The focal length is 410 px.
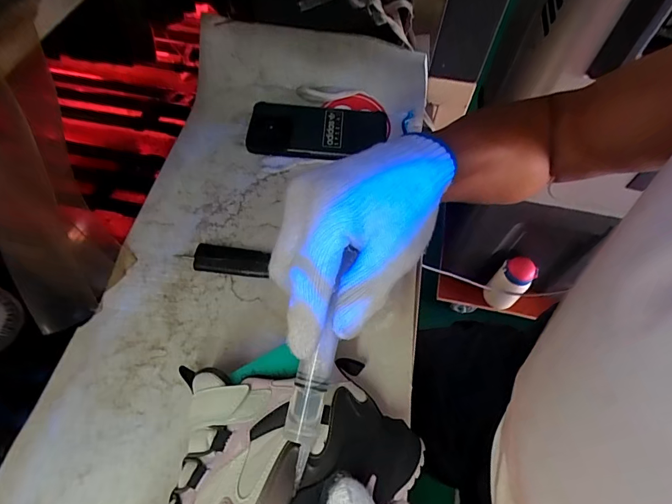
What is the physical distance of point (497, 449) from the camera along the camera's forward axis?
1.320 ft

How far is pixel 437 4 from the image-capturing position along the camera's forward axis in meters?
0.449

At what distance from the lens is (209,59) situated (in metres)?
0.509

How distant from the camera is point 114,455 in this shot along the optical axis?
312 millimetres

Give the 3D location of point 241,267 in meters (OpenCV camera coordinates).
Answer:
(-0.093, 0.015, 0.396)

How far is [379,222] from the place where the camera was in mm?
235

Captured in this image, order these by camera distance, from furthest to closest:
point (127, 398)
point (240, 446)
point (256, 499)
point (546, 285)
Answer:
point (546, 285)
point (127, 398)
point (240, 446)
point (256, 499)

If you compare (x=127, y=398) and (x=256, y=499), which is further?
(x=127, y=398)

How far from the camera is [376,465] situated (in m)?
0.256

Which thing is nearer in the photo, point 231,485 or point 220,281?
point 231,485

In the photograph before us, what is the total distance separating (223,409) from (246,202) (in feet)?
0.778

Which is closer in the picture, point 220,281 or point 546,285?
point 220,281

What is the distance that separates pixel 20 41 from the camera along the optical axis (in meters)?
0.256

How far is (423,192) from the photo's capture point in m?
0.251

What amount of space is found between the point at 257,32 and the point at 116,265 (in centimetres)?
33.4

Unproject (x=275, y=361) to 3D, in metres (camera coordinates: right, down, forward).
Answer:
(-0.047, 0.085, 0.317)

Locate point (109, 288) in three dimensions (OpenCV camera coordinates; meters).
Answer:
(-0.215, 0.035, 0.385)

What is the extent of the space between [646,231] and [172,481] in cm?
36.3

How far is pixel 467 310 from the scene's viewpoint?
115.9 cm

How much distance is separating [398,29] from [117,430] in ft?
1.534

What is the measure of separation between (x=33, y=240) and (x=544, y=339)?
41.0cm

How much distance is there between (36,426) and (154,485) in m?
0.108

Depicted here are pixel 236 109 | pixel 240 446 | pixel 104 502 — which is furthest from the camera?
pixel 236 109
